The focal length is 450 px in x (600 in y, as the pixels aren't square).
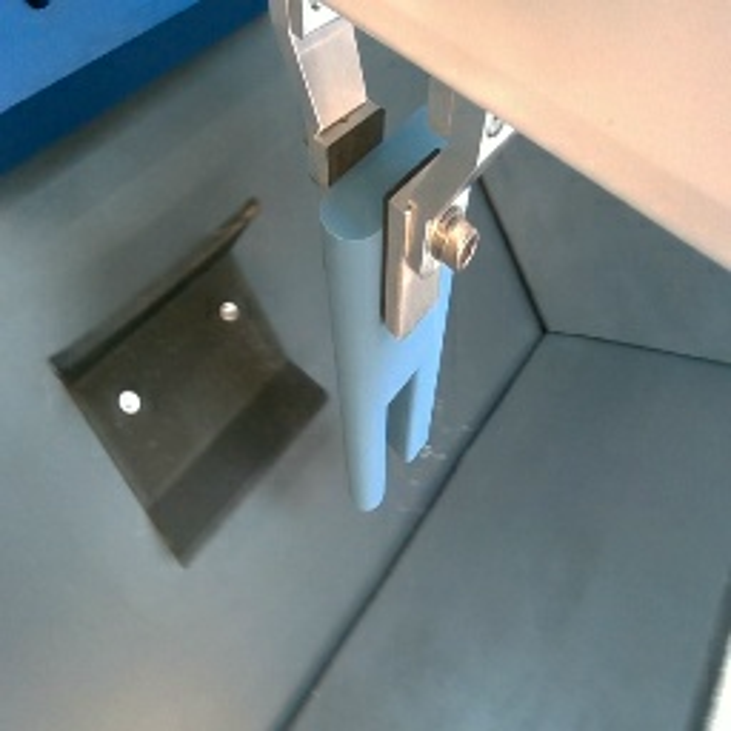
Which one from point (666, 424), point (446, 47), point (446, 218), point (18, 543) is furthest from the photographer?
point (666, 424)

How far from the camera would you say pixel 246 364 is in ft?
1.014

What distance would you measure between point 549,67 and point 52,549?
11.66 inches

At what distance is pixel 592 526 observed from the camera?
36.0 centimetres

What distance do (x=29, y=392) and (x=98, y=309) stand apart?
0.166ft

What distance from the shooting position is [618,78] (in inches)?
2.46

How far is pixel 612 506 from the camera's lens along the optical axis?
369 millimetres

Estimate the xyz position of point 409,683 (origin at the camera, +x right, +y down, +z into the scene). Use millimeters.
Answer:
(37, 168, 311)

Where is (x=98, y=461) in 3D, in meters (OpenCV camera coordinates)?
(-0.155, 0.043, 0.266)

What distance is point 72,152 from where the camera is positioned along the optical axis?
272 mm

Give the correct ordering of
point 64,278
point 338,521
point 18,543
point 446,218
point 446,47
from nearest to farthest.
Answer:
point 446,47
point 446,218
point 18,543
point 64,278
point 338,521

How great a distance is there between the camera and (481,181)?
1.468 ft

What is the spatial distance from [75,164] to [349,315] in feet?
0.761

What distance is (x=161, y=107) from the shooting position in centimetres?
30.0

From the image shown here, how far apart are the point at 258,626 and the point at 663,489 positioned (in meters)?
0.339

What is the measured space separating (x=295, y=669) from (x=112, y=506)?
151mm

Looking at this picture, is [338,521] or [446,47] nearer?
[446,47]

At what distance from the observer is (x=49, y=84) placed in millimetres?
226

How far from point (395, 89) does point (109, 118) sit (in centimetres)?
23.7

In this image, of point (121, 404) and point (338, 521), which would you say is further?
point (338, 521)

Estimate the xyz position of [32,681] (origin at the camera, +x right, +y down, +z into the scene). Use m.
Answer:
(-0.178, 0.130, 0.242)

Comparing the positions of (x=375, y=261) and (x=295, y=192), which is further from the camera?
(x=295, y=192)

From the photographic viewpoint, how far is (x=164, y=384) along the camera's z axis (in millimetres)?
281
